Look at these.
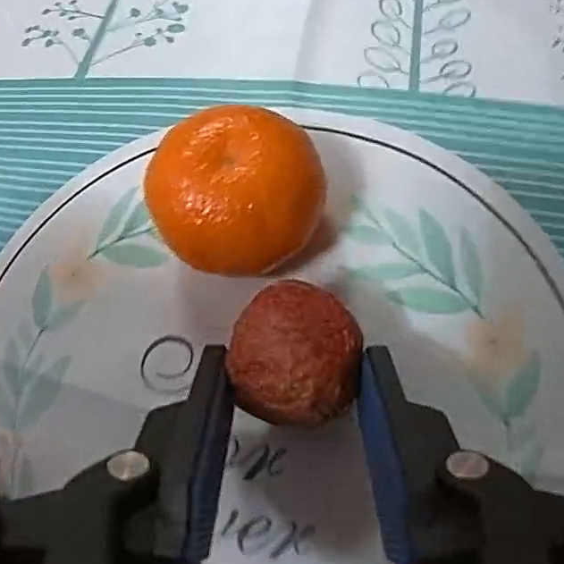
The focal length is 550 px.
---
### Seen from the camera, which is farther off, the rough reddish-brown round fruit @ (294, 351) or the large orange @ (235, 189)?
My answer is the large orange.

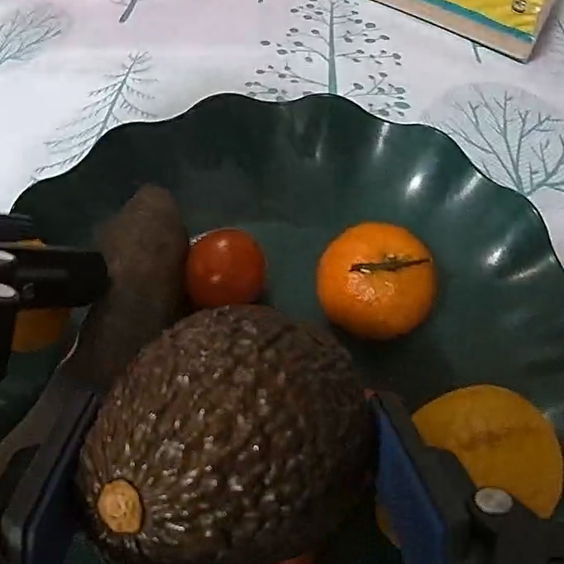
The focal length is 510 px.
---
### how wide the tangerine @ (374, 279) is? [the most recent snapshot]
About 39 mm.

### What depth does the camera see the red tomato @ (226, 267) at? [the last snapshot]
Somewhere near 165 mm.

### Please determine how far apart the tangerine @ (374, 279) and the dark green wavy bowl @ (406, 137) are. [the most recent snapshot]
73 mm

